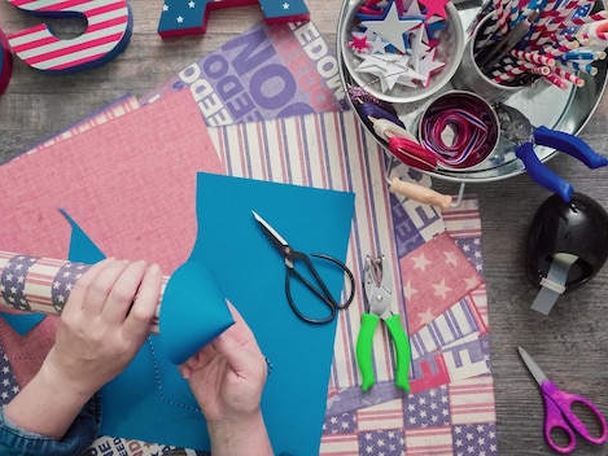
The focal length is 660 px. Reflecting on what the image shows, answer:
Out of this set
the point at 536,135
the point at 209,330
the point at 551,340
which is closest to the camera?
the point at 209,330

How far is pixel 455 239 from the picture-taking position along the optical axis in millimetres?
786

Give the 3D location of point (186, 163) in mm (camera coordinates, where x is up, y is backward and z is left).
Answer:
(77, -788, 142)

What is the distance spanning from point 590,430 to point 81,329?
1.95 ft

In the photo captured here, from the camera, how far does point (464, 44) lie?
701mm

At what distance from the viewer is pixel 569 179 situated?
792mm

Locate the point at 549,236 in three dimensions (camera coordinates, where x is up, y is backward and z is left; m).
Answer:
(-0.01, -0.73, -0.27)

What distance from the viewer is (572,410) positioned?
2.60 feet

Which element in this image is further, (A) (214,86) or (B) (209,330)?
(A) (214,86)

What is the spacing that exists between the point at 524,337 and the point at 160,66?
0.54m

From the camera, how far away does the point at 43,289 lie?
0.66 meters

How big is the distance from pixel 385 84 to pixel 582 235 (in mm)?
271

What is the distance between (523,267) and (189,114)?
437 millimetres

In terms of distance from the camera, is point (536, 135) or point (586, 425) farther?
point (586, 425)

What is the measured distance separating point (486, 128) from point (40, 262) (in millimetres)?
495

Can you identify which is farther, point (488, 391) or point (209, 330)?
point (488, 391)

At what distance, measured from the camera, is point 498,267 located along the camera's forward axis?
2.59ft

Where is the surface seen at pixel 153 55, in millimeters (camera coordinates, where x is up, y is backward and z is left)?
(209, -792, 182)

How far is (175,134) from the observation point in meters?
0.79

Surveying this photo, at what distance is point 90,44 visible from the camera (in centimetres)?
77

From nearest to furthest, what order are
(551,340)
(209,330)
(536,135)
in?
(209,330)
(536,135)
(551,340)

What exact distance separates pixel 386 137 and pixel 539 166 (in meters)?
0.16

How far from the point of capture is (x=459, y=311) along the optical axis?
0.78 m
